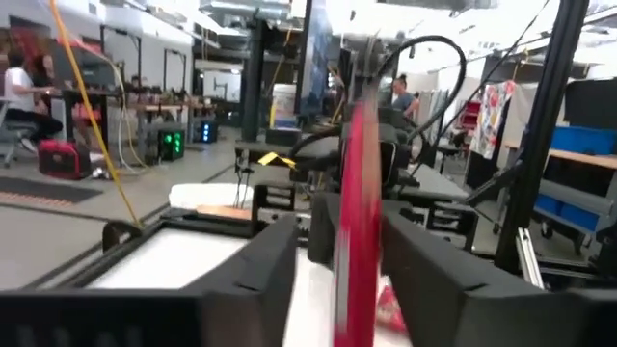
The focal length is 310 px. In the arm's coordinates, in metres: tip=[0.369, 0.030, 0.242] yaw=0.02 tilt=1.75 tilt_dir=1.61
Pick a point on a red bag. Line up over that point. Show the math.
Red bag: at (360, 222)
Going straight down, the gripper lands at: (340, 231)
Gap right in the image ≈ 0.005 m
Gap up in the image ≈ -0.010 m (measured in the arm's xy plane; from this camera angle, the point appears above the landing spot)
Image right, in the arm's axes = (cos(yaw), sin(yaw)) = (cos(0.02), sin(0.02)) = (1.000, 0.020)
Image up, in the arm's axes = (-sin(yaw), cos(yaw)) = (-0.020, 1.000)
Move = gap right · image right + gap up · image up = 0.005 · (1.000, 0.020) + (-0.010) · (-0.020, 1.000) = (0.005, -0.010) m
Target = tip + move = (0.369, 0.030) + (0.005, -0.010) = (0.374, 0.020) m
Distance to move = √(0.005² + (-0.010)²) = 0.011 m
Lined up before the move (within 0.02 m)? 0.011 < 0.02, so yes
